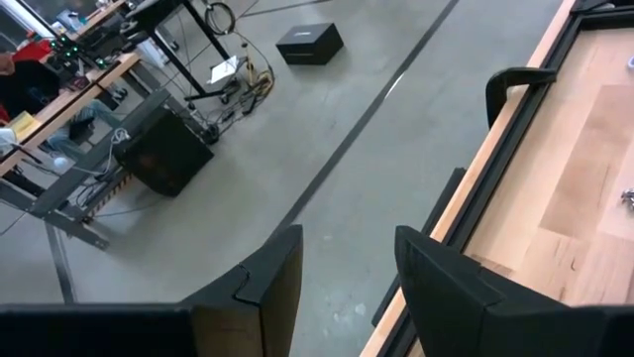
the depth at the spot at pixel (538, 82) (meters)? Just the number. 0.42
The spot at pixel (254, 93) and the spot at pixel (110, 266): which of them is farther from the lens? spot at pixel (254, 93)
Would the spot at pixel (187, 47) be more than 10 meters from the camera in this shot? no
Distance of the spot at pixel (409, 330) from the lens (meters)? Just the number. 0.31
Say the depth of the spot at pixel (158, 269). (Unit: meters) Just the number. 1.93
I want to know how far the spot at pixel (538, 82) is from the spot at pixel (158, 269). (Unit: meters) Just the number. 2.08
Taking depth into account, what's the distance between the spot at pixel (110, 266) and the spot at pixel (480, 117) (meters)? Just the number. 2.47
